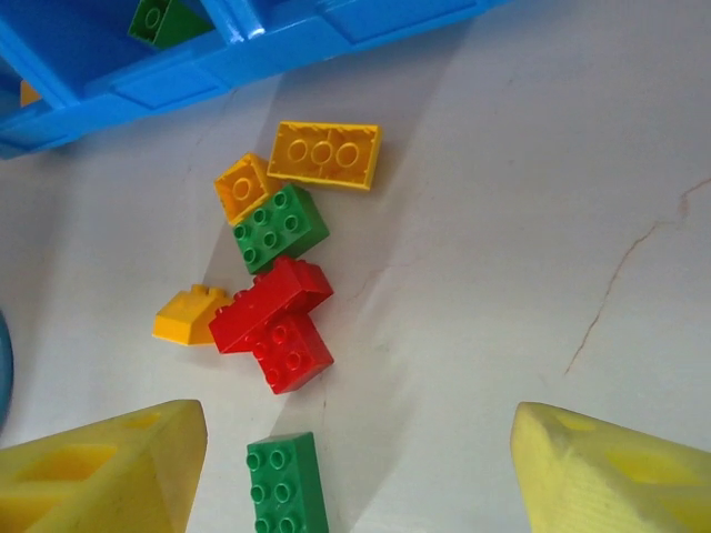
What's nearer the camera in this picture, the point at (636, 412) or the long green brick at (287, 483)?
Looks like the point at (636, 412).
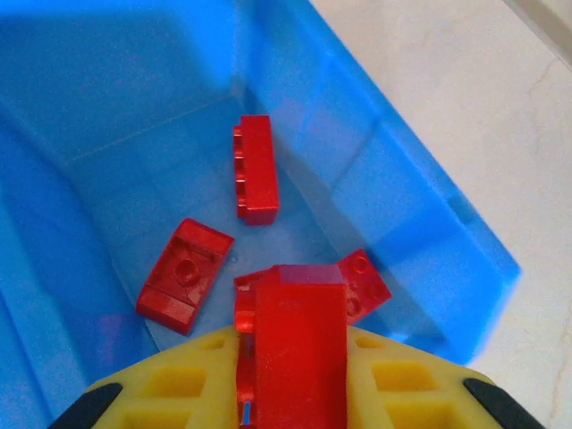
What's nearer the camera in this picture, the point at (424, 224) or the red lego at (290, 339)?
Looks like the red lego at (290, 339).
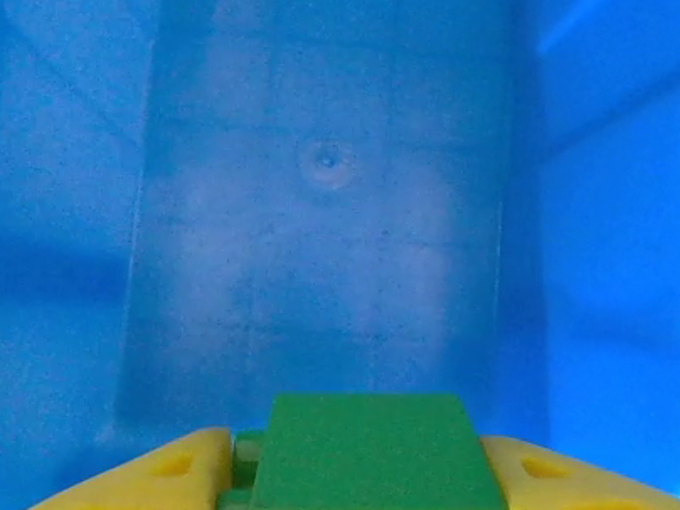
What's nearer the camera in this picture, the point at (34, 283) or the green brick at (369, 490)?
Looks like the green brick at (369, 490).
